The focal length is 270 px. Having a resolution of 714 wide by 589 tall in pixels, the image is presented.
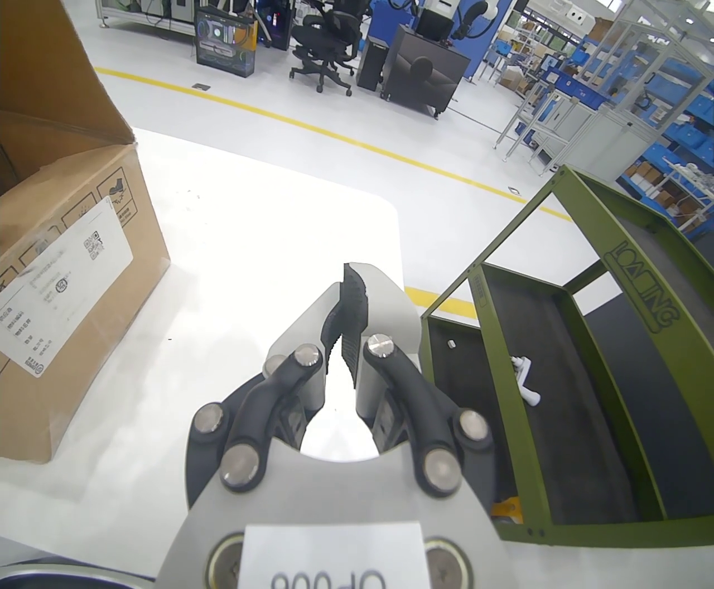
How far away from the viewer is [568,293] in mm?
832

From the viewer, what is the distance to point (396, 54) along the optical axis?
8.093ft

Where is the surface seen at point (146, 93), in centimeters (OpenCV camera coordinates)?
(-134.9, -128.8, 169.7)

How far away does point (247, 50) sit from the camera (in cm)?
216.9

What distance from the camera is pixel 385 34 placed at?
115.25 inches

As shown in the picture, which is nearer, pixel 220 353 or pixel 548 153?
pixel 220 353

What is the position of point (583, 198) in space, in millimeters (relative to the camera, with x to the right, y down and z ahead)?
(459, -170, 490)

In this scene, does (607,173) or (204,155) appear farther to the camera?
(607,173)

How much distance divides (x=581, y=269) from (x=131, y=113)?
3237mm

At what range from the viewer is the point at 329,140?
78.80 inches

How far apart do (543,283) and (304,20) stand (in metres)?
3.38

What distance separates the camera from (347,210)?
52.0 centimetres

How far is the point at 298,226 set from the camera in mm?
458

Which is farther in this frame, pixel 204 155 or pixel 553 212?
pixel 553 212

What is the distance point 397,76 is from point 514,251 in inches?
83.74

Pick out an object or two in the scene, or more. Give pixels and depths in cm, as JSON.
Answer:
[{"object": "green cart", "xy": [559, 333], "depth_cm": 77.4}, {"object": "white label", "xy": [62, 301], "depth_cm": 20.4}]

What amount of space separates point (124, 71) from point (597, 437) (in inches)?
125.65

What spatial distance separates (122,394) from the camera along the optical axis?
9.98 inches
